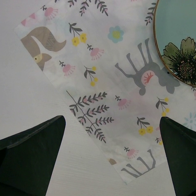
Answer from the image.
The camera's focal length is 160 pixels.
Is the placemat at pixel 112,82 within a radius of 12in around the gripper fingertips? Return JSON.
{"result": true}
